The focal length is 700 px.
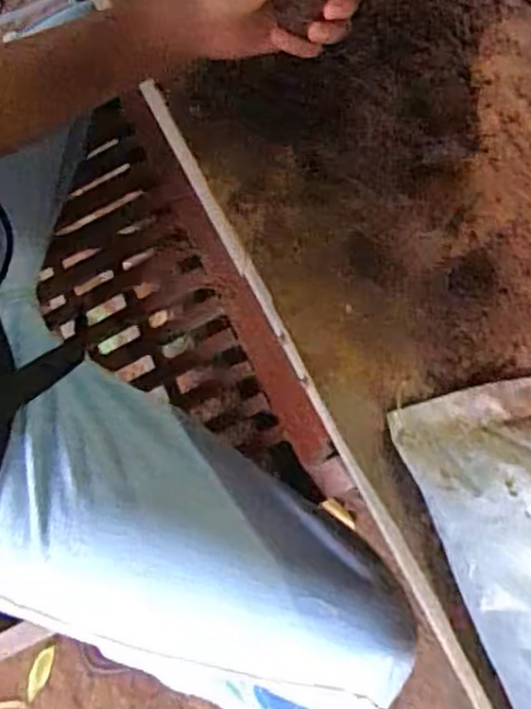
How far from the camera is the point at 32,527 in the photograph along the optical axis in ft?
1.731

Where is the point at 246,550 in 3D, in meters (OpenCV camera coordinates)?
(-0.015, 0.142, 0.572)

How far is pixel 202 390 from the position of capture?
639 mm

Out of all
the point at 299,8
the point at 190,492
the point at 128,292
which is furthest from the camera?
the point at 128,292

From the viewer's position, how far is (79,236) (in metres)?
0.681

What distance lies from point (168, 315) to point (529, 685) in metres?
0.390

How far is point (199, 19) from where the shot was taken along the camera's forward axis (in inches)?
16.31

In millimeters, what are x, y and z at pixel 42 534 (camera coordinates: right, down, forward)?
(-158, 121, 528)

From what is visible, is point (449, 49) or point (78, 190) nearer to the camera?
point (449, 49)

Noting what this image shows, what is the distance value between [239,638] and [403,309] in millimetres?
273

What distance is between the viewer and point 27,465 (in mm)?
535

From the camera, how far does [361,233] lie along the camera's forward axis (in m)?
0.491

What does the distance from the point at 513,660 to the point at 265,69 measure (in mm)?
401

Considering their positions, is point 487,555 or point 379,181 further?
point 379,181

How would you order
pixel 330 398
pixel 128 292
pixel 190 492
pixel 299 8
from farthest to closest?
pixel 128 292
pixel 190 492
pixel 330 398
pixel 299 8

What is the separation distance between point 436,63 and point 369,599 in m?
0.415

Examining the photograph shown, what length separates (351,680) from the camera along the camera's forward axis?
1.950 feet

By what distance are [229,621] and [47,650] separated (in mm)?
575

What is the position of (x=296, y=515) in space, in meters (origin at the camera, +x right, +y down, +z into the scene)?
(0.024, 0.123, 0.603)

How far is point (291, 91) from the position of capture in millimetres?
493

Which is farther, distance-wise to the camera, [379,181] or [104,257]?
[104,257]

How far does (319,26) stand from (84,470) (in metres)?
0.364

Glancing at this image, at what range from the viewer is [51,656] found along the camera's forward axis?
103.6 centimetres
